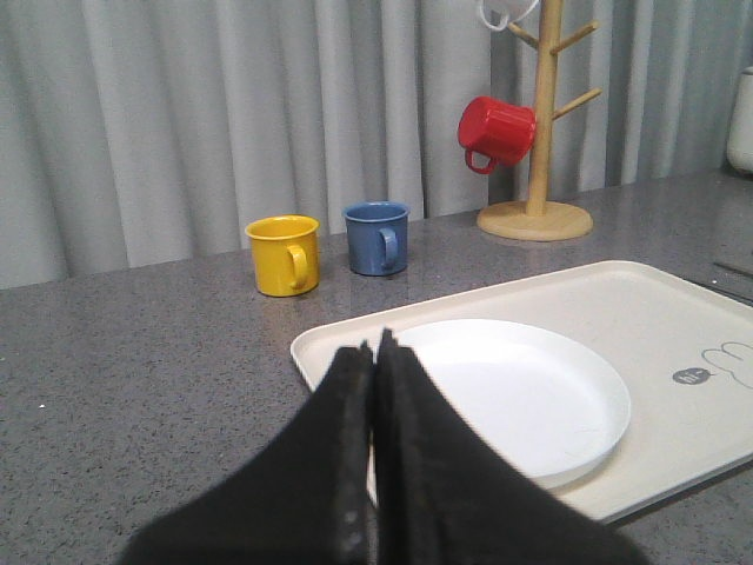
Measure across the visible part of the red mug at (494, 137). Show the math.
True size ≈ 9.4 cm
Edges: (458, 128), (529, 147)
Size in pixels = √((529 - 458)² + (147 - 128)²) = 73 px
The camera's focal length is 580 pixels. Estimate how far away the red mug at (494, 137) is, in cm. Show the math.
Distance = focal length × true size / size in pixels = 580 × 9.4 / 73 = 74.7 cm
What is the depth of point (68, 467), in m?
0.370
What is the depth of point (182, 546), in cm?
5.4
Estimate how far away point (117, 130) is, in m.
0.655
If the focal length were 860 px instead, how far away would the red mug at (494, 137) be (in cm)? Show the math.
Distance = focal length × true size / size in pixels = 860 × 9.4 / 73 = 110.7 cm
